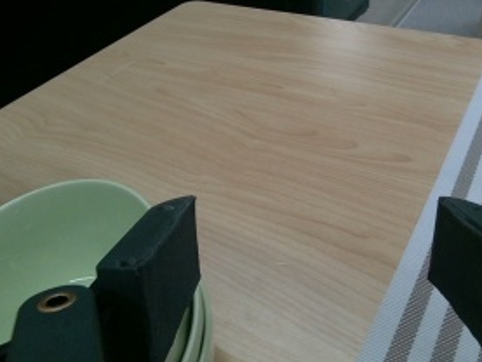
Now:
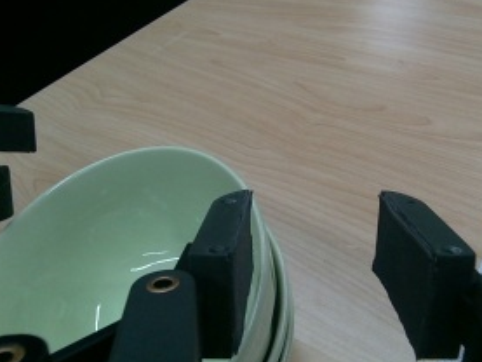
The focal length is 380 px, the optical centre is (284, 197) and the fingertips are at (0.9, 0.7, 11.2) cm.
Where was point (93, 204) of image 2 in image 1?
[20, 234]
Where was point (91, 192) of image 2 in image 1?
[18, 223]
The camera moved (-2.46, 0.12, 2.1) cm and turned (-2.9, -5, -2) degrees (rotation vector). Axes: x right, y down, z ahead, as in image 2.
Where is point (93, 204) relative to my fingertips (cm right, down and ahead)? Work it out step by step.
In image 1: (20, 234)
Lens distortion: small
With the camera's turn undone = (20, 234) rotated by (2.9, 5, 2) degrees = (66, 205)
Disparity in x = 66 - 93 = -27 px
Pixels from centre = 66 - 284 = -218 px
Depth = (focal length × move right - pixels from centre × move ahead) / disparity = (380 × (-2.46) - (-218) × 2.1) / (-27) = (-934.8 - (-457.8)) / (-27) = -477 / (-27) = 17.7 cm
Right of the camera = (x - centre x) × depth / focal length = (93 - 284) × 17.7 / 380 = -8.9 cm
Down from the camera = (y - centre y) × depth / focal length = (204 - 197) × 17.7 / 380 = 0.3 cm
Offset = (right, down, depth) - fingertips = (-8.9, 0.3, 17.7) - (0.9, 0.7, 11.2) = (-9.8, -0.4, 6.5) cm
Between the fingers? no
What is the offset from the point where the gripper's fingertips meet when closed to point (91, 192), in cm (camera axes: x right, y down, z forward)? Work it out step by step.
In image 1: (18, 223)
Lens distortion: small, but the shift is too small to rely on once the turn is undone
Estimated depth ≈ 16.9 cm
Right of the camera = (x - centre x) × depth / focal length = (91 - 284) × 16.9 / 380 = -8.6 cm
Down from the camera = (y - centre y) × depth / focal length = (192 - 197) × 16.9 / 380 = -0.2 cm
Offset = (right, down, depth) - fingertips = (-8.6, -0.2, 16.9) - (0.9, 0.7, 11.2) = (-9.5, -0.9, 5.7) cm
Between the fingers? no
